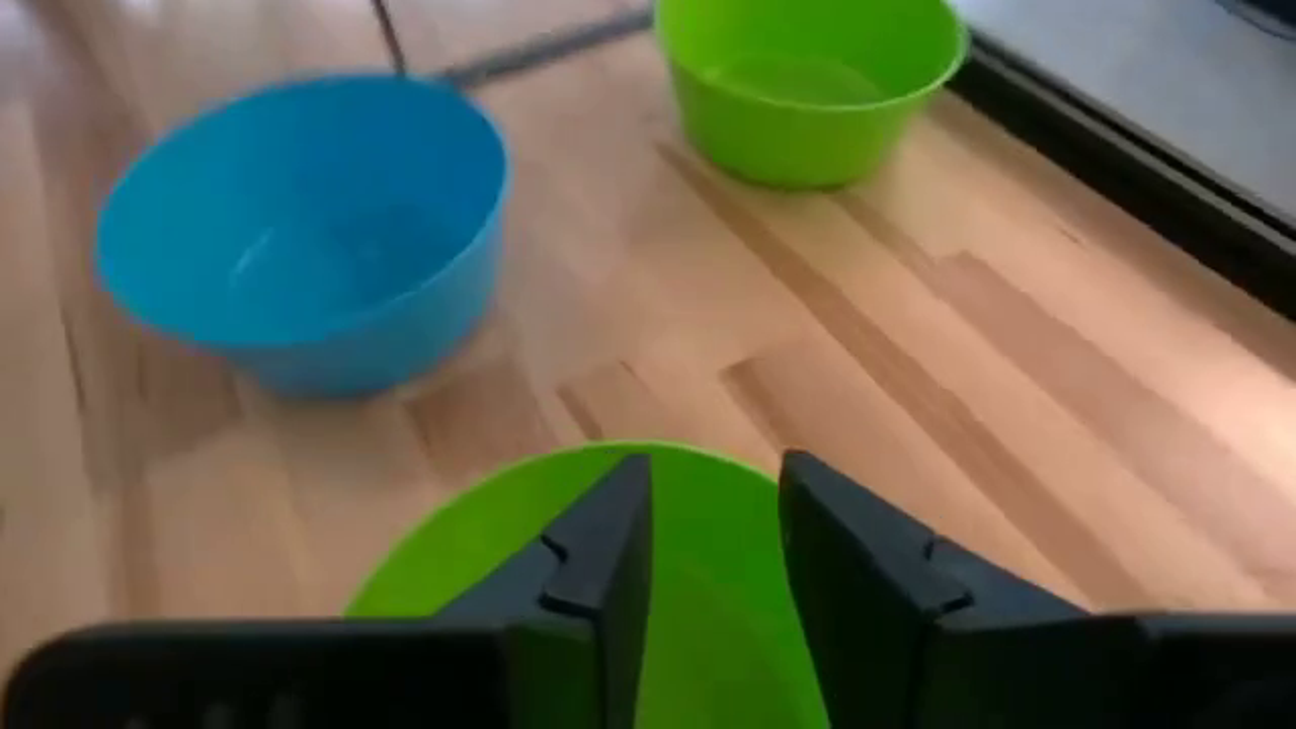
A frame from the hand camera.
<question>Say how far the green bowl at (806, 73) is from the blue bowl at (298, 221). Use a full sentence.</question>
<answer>The segment joining the green bowl at (806, 73) and the blue bowl at (298, 221) has a length of 23.1cm.</answer>
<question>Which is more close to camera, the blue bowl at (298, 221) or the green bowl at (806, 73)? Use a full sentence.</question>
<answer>Of the green bowl at (806, 73) and the blue bowl at (298, 221), the one nearer the lens is the blue bowl.</answer>
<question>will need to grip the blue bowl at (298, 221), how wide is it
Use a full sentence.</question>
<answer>The blue bowl at (298, 221) is approximately 11.6cm in width.</answer>
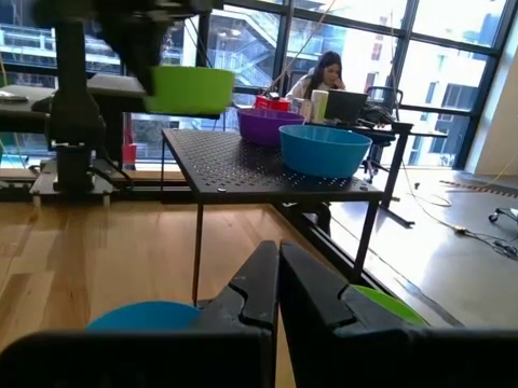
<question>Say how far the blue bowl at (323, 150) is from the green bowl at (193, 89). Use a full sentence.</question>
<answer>The segment joining the blue bowl at (323, 150) and the green bowl at (193, 89) has a length of 16.5cm.</answer>
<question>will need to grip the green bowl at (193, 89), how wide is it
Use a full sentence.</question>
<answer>The green bowl at (193, 89) is approximately 4.9cm in width.</answer>
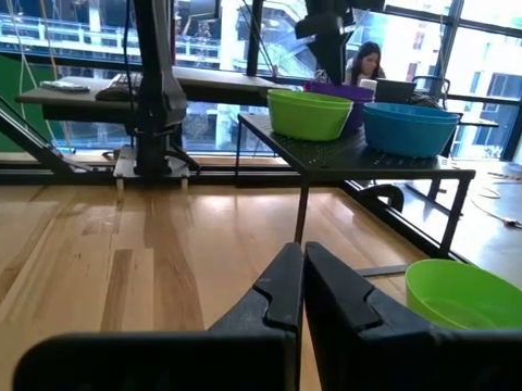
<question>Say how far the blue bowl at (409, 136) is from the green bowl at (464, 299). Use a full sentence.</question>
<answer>The segment joining the blue bowl at (409, 136) and the green bowl at (464, 299) has a length of 19.6cm.</answer>
